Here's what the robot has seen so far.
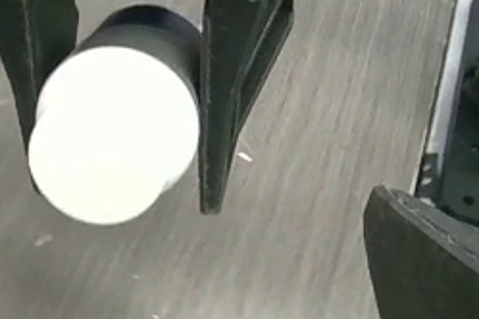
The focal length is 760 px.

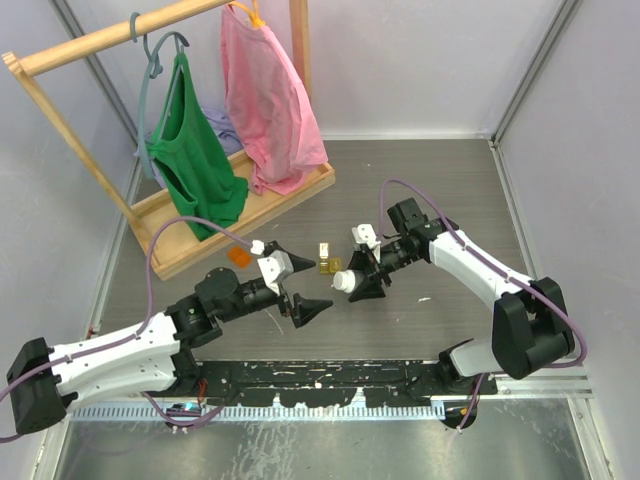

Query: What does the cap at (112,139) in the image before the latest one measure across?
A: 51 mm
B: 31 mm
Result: A
